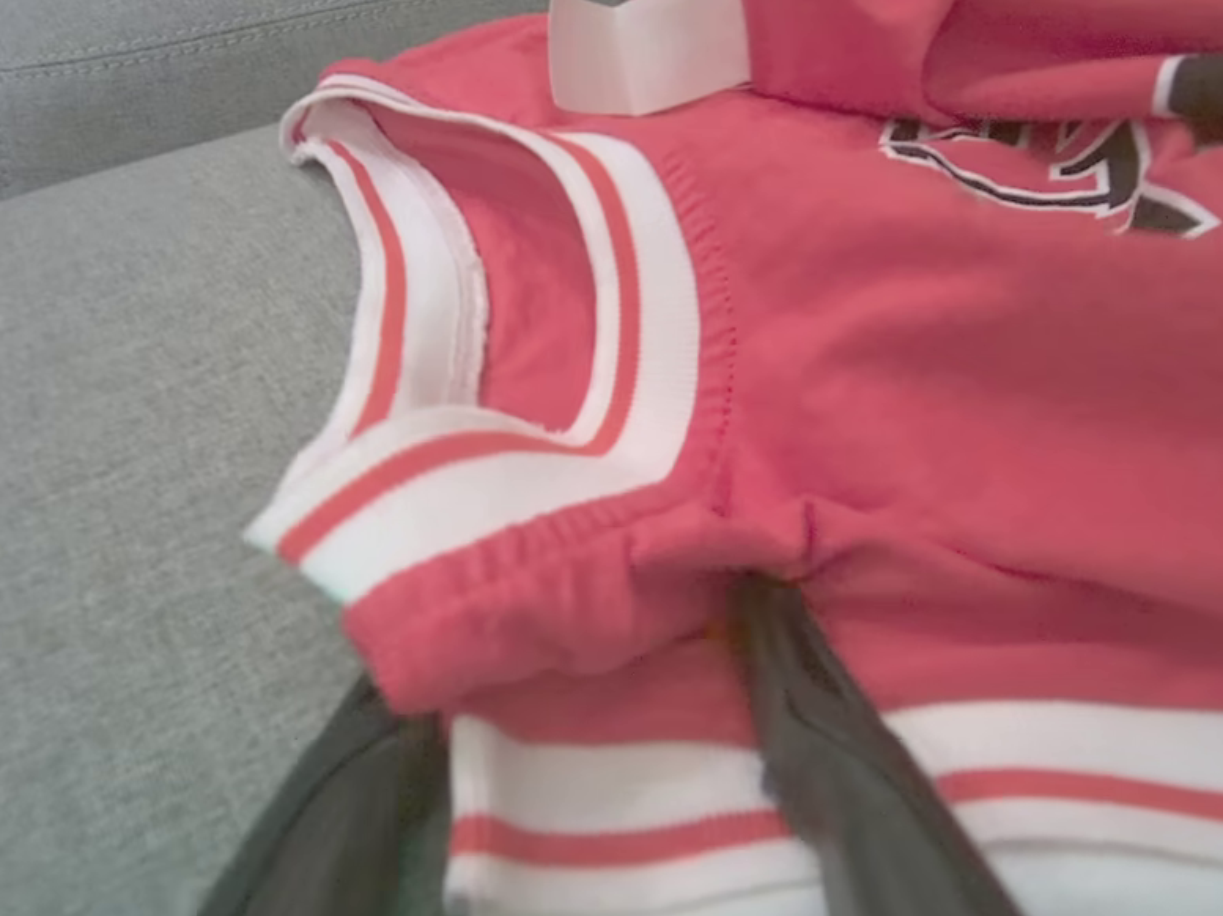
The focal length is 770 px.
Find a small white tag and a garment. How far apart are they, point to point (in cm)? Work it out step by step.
Small white tag: at (652, 54), depth: about 18.2 cm
Garment: at (1050, 329), depth: about 9.6 cm
Offset across the image: about 10.0 cm
Depth offset = 18.2 - 9.6 = 8.6 cm
Total distance = sqrt(offset across the image^2 + depth offset^2) = sqrt(10.0^2 + 8.6^2) = 13.2 cm
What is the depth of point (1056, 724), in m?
0.090
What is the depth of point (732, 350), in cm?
11.6
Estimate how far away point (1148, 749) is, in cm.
8.8
